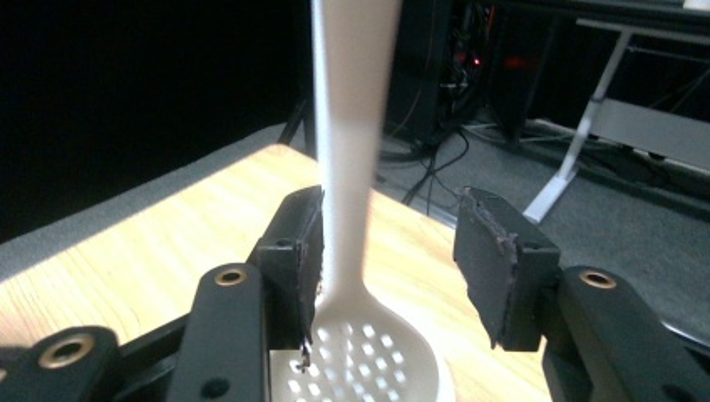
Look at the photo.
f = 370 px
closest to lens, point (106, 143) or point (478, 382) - point (478, 382)
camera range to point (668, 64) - 1.38 meters
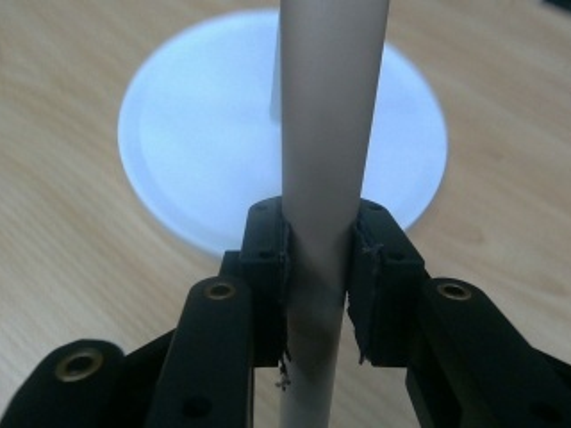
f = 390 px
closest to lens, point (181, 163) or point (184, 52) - point (181, 163)
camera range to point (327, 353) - 0.11 meters
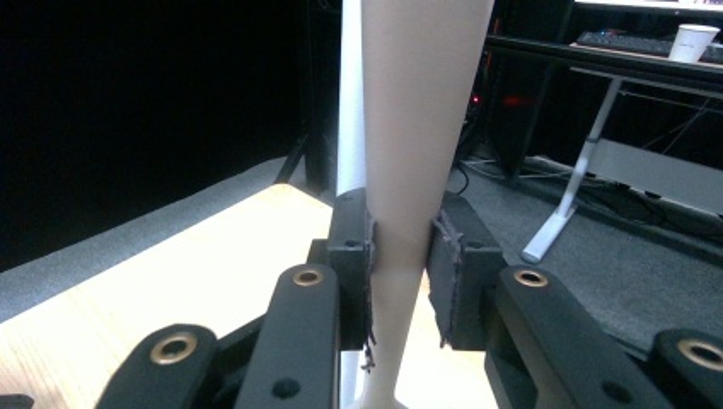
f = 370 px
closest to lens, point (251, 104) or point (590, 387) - point (590, 387)
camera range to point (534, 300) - 0.06 meters
